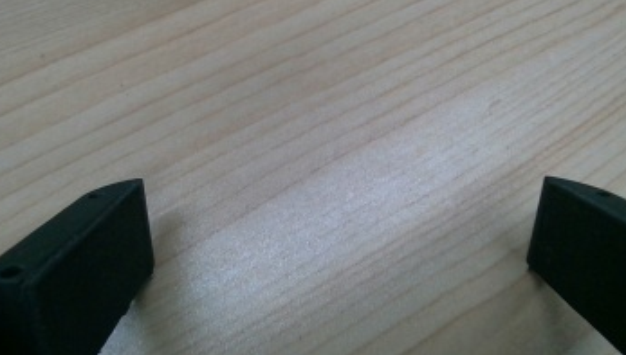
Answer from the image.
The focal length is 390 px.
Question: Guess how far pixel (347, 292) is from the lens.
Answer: 114 mm, roughly.

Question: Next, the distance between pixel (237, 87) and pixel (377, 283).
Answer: About 83 mm.

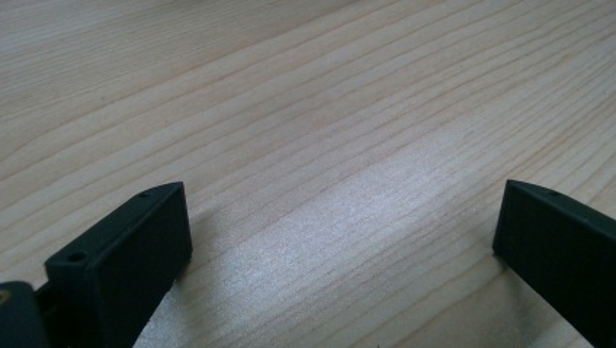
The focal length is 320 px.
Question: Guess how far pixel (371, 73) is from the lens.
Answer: 159 mm, roughly.

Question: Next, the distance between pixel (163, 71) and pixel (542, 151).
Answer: About 184 mm.

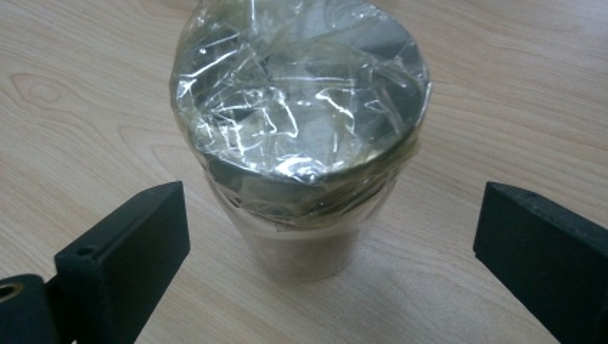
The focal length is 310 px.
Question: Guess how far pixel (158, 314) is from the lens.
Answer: 132 mm, roughly.

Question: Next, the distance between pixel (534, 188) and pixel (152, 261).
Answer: About 172 mm.

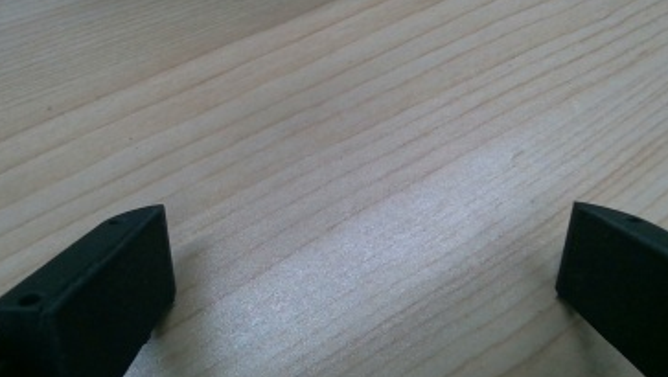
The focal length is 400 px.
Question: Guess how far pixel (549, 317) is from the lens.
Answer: 94 mm, roughly.

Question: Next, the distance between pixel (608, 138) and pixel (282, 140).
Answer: About 94 mm.

